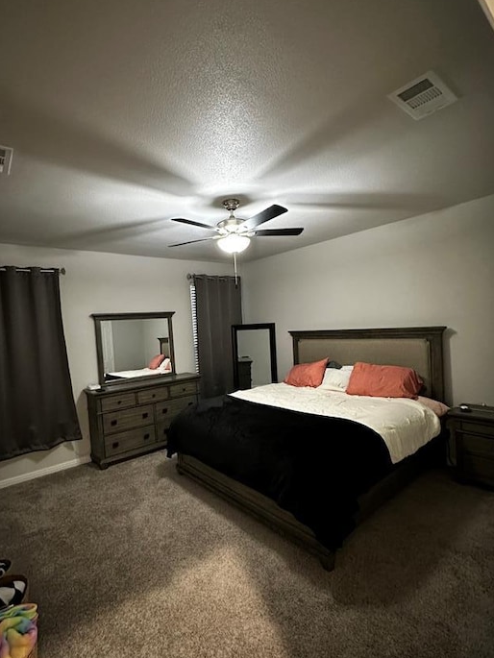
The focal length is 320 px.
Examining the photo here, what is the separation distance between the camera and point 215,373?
4.88 meters

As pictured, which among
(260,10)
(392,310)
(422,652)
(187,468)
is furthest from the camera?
(392,310)

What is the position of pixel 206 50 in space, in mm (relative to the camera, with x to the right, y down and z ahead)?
(-155, -1023, 1191)

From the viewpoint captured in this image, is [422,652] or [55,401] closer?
[422,652]

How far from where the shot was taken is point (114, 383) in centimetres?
389

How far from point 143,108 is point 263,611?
101 inches

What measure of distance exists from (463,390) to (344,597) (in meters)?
2.31

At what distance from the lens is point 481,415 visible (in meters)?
2.82

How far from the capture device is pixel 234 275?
209 inches

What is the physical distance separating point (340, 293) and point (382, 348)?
859mm

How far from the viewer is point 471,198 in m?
3.04

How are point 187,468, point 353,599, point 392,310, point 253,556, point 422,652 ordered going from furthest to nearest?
point 392,310
point 187,468
point 253,556
point 353,599
point 422,652

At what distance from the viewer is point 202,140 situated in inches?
67.9

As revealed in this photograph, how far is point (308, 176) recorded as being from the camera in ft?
7.44

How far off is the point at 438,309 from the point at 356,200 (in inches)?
57.5

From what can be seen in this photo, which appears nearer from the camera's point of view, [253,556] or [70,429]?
[253,556]

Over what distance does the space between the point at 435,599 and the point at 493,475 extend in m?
1.45

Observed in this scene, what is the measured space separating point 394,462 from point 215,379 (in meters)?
2.94

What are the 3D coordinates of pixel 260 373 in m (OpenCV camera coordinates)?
(0.20, 0.71, 5.11)

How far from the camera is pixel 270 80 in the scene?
4.46 ft

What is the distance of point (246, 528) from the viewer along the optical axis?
91.9 inches

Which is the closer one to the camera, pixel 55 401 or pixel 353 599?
pixel 353 599

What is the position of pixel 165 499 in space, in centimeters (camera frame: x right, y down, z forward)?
(-72, 151, 275)
